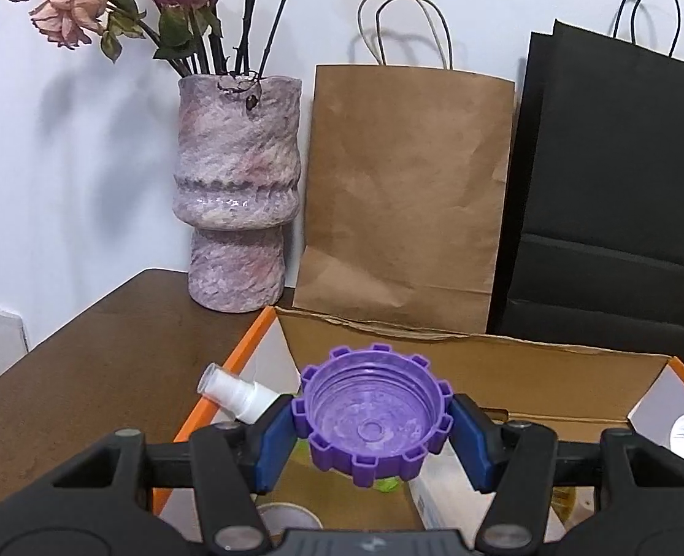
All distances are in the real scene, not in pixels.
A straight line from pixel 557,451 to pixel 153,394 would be 323 mm long.
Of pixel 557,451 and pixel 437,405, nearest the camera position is pixel 557,451.
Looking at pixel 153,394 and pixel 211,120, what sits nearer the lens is pixel 153,394.
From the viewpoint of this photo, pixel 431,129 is 426 mm away.
